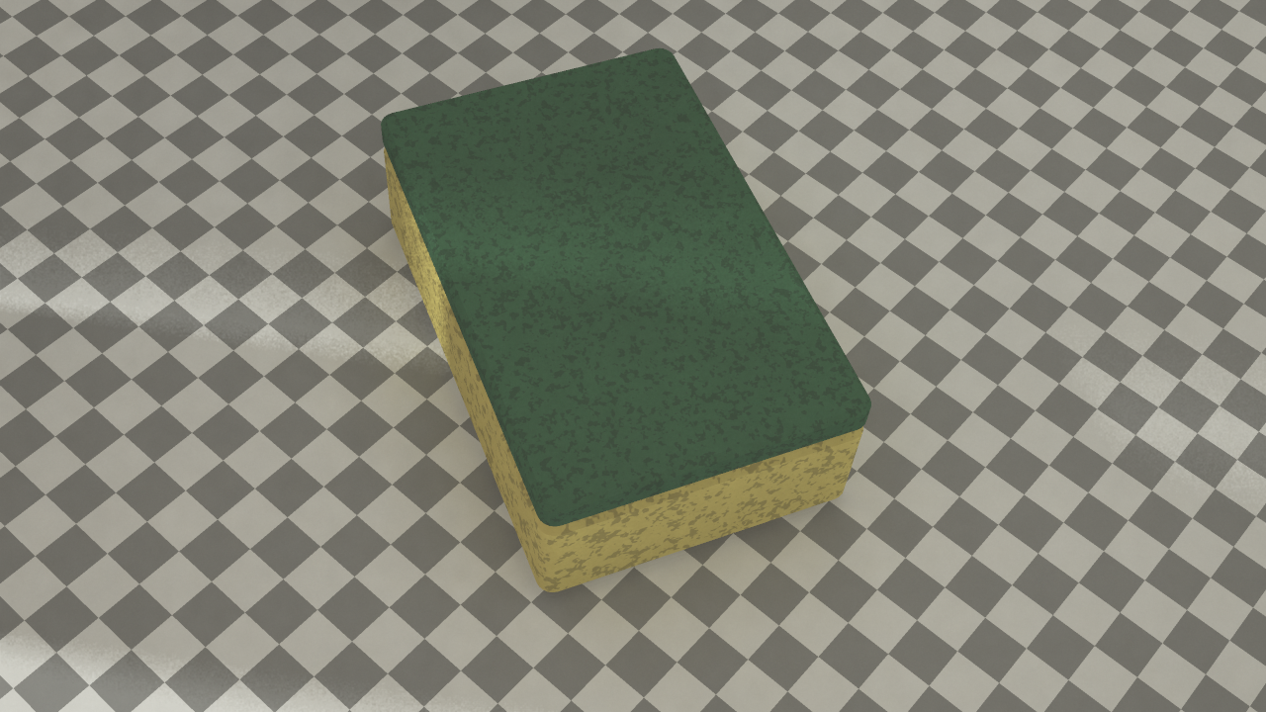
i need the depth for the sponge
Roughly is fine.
From the viewpoint of this photo, the sponge is 255 mm away.
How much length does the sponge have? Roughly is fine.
A ruler laid along the sponge would read about 89 mm.
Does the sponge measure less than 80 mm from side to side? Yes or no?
Yes.
